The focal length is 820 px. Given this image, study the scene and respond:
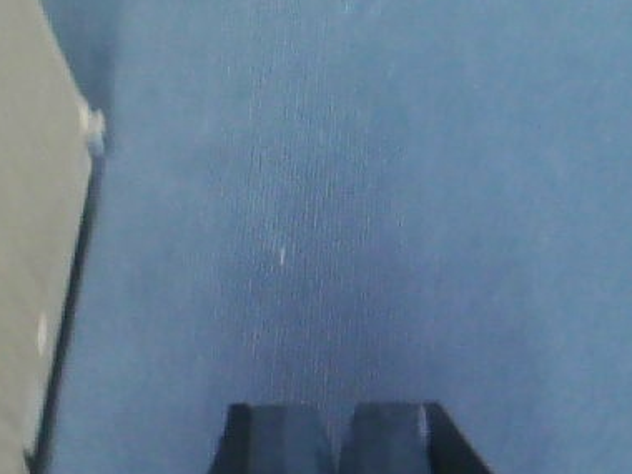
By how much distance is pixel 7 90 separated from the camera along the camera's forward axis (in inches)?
10.66

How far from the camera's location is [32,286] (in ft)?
0.97

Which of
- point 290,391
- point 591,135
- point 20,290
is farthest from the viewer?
point 591,135

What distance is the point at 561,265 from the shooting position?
404mm

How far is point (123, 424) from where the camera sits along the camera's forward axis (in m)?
0.37

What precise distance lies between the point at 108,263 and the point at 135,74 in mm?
118

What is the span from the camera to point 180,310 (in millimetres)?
392

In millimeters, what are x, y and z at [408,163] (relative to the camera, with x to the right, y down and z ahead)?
(49, -39, 432)

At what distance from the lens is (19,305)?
28.2 cm

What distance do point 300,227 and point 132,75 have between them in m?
0.14

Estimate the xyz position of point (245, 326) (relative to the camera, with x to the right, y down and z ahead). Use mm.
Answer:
(-33, 42, 388)

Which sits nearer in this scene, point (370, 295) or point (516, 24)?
point (370, 295)

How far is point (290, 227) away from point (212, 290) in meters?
0.05

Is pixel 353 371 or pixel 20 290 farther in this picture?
pixel 353 371

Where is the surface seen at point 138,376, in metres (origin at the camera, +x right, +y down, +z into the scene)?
(-0.081, 0.064, 0.376)

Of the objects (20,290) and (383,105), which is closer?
(20,290)

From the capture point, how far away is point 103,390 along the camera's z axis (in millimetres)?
374

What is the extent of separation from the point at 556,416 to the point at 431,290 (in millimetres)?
80

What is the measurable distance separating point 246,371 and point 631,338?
18.0 cm

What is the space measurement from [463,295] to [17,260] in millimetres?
208

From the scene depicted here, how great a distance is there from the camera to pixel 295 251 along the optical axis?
407mm

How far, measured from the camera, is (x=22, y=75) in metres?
0.28

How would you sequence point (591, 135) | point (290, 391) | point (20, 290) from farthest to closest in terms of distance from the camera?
1. point (591, 135)
2. point (290, 391)
3. point (20, 290)
